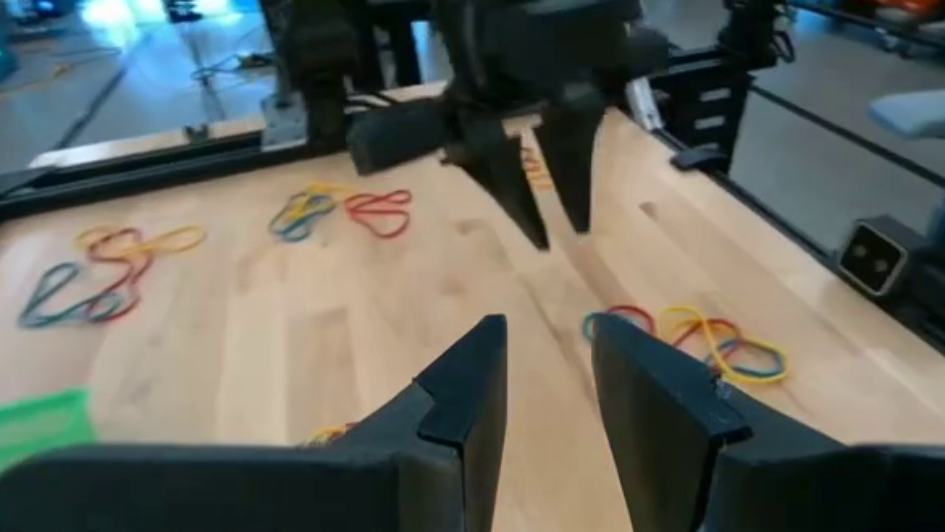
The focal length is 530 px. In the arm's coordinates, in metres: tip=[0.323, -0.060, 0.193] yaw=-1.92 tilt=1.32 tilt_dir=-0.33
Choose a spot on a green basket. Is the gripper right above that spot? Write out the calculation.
Green basket: at (36, 426)
Going straight down, the gripper lands: below the picture
Error right in the picture ≈ -0.290 m
Error up in the picture ≈ 0.108 m
Picture right, in the arm's axes = (cos(yaw), sin(yaw)) = (cos(-1.92), sin(-1.92)) = (-0.342, -0.940)
Picture up, in the arm's axes = (-sin(yaw), cos(yaw)) = (0.940, -0.342)
Move = error right · picture right + error up · picture up = -0.290 · (-0.342, -0.940) + 0.108 · (0.940, -0.342) = (0.201, 0.236) m
Goal = tip + move = (0.323, -0.060) + (0.201, 0.236) = (0.524, 0.176) m
Length of the move = √(0.201² + 0.236²) = 0.310 m
Lined up (within 0.02 m)? 0.310 ≥ 0.02, so no
